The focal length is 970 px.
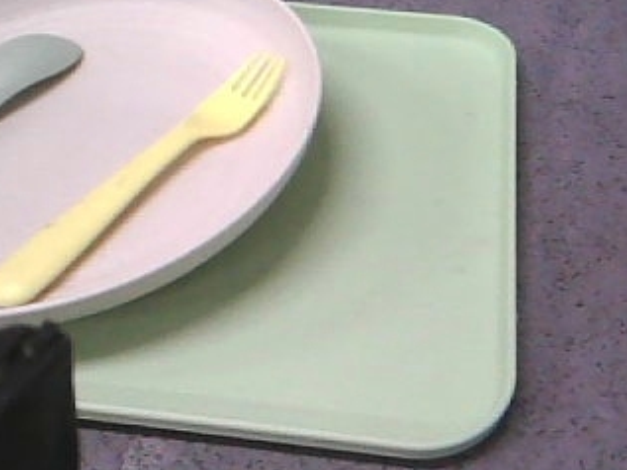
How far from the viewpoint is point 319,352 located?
1.178ft

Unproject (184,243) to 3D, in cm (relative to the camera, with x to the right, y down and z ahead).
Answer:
(-5.2, 0.3, 39.9)

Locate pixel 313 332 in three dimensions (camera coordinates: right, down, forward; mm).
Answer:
(0, 36, 366)

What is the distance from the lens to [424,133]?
1.472ft

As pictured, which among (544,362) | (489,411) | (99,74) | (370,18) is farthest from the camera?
(370,18)

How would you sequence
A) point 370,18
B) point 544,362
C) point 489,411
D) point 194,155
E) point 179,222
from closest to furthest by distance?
point 489,411, point 544,362, point 179,222, point 194,155, point 370,18

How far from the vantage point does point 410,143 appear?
444 mm

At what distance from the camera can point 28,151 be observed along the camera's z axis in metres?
0.439

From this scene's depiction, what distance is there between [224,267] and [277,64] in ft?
0.385

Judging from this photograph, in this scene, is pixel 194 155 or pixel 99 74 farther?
pixel 99 74

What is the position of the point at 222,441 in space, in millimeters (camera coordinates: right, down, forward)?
(-30, 68, 336)

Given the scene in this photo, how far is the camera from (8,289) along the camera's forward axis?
0.379 meters

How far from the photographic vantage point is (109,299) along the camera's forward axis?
0.348 metres

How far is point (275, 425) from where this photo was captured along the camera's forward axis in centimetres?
33.0

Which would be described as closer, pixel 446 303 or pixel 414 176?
pixel 446 303

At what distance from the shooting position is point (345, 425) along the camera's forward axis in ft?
1.104

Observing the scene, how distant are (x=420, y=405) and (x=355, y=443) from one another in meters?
0.029

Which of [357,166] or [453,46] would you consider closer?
[357,166]

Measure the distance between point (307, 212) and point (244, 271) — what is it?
0.041 metres

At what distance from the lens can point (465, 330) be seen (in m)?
0.365

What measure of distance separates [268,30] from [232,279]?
0.141m

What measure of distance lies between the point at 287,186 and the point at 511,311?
0.116m
